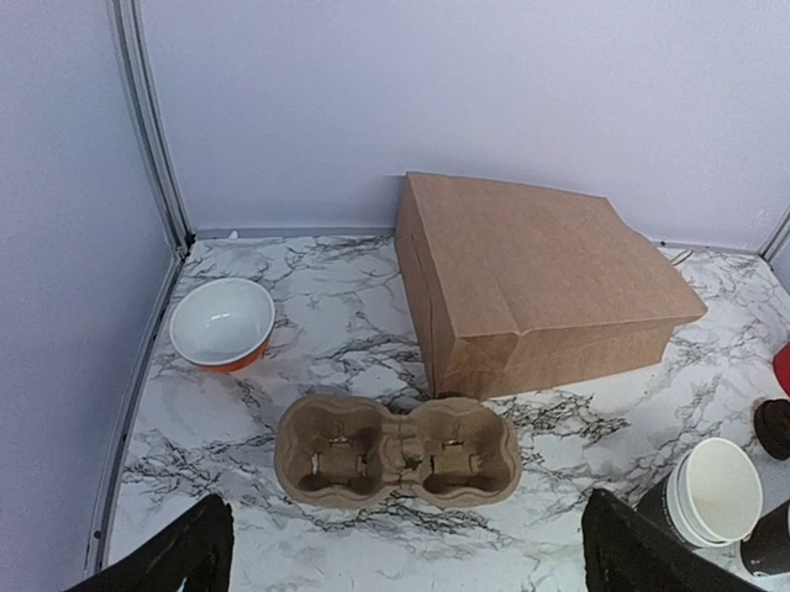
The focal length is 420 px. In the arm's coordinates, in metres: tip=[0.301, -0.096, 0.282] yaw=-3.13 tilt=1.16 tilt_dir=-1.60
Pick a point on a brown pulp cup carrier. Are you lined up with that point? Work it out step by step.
Brown pulp cup carrier: at (347, 453)
Going straight down, the gripper lands at: (380, 584)
Offset right in the picture ≈ -0.034 m
Offset up in the picture ≈ 0.123 m
Picture right, in the arm's axes = (cos(yaw), sin(yaw)) = (cos(-3.13), sin(-3.13)) = (-1.000, -0.012)
Picture up, in the arm's axes = (-sin(yaw), cos(yaw)) = (0.012, -1.000)
Move = offset right × picture right + offset up × picture up = -0.034 × (-1.000, -0.012) + 0.123 × (0.012, -1.000) = (0.035, -0.123) m
Goal = tip + move = (0.301, -0.096) + (0.035, -0.123) = (0.336, -0.219) m
Length of the move = √(0.035² + (-0.123)²) = 0.128 m
Lined up (within 0.02 m)? 0.128 ≥ 0.02, so no
